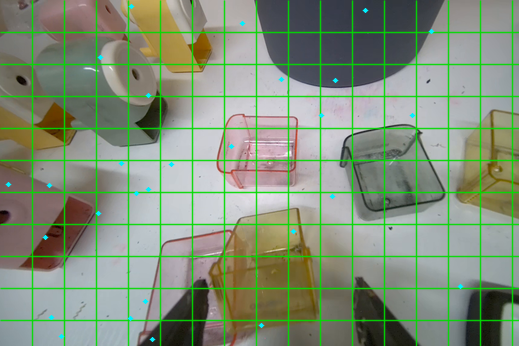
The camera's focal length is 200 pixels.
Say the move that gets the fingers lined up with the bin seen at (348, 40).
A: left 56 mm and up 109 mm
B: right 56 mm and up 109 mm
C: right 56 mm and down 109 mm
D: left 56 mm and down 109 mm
B
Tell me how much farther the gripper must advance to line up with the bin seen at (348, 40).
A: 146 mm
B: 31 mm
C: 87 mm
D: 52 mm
A
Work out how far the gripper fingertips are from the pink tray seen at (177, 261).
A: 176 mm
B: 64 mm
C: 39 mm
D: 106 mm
D
